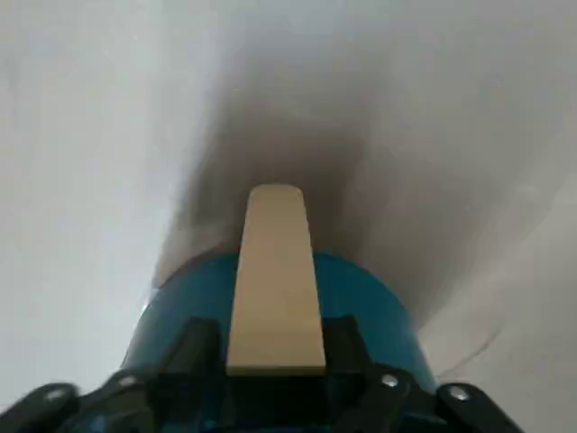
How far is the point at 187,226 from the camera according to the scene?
0.806 ft

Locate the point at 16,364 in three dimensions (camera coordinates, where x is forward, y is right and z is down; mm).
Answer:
(318, -253, 133)

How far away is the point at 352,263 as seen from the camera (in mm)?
247

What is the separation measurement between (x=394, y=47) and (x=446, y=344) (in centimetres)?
27.2

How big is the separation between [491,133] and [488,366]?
10.09 inches

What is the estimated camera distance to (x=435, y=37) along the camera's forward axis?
18.7 centimetres

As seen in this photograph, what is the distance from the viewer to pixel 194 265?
0.264 meters

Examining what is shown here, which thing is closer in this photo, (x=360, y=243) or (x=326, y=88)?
(x=326, y=88)

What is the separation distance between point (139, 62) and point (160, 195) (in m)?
0.082

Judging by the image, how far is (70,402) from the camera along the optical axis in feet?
0.291

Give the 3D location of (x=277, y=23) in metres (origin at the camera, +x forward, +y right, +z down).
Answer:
(0.181, -0.007, -0.103)

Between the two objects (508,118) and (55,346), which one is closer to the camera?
(508,118)

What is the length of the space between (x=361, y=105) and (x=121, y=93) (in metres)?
0.138

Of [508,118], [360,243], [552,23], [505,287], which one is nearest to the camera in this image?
[552,23]

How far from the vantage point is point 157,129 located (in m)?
0.208

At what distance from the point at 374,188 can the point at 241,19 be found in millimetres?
130

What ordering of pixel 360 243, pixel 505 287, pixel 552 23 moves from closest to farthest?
pixel 552 23, pixel 360 243, pixel 505 287

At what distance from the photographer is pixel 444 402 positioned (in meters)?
0.090

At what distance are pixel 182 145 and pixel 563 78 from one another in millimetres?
230

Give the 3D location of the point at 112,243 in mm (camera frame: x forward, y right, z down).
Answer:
(250, -129, 16)

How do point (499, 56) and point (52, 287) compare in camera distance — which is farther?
point (52, 287)

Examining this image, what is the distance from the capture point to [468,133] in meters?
0.218

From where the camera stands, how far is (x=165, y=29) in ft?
0.591
